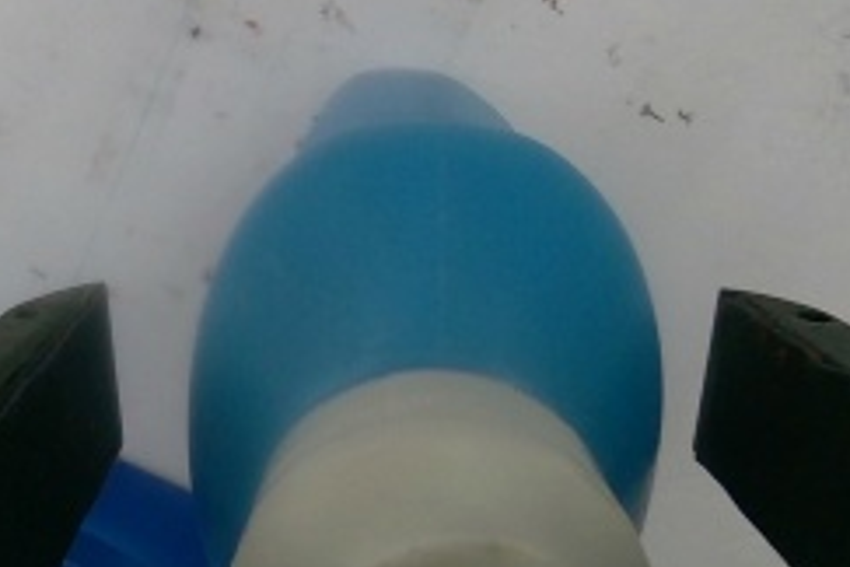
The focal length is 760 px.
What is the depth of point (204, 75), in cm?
23.1
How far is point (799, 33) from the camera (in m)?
0.22
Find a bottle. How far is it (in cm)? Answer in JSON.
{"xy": [428, 390], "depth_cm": 6.2}
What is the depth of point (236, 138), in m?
0.24
